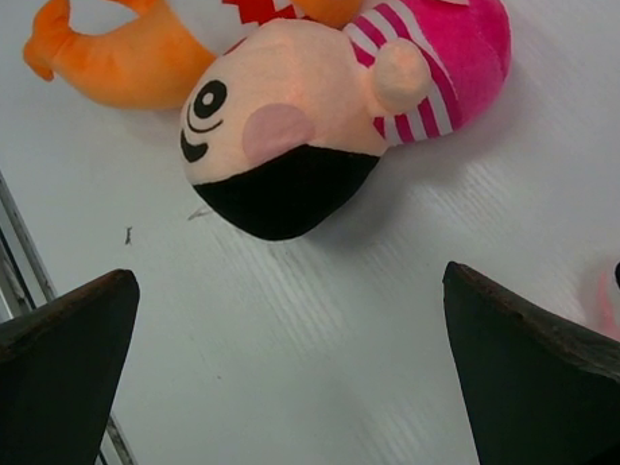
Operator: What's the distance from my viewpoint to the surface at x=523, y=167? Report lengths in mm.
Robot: 276 millimetres
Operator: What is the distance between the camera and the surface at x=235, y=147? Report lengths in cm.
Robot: 22.4 centimetres
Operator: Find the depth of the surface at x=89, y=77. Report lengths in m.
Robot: 0.308 metres
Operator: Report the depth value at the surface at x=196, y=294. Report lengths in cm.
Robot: 33.5 centimetres
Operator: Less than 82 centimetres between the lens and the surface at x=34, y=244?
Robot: yes
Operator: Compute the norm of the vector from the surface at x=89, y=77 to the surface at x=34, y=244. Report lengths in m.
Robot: 0.147 metres
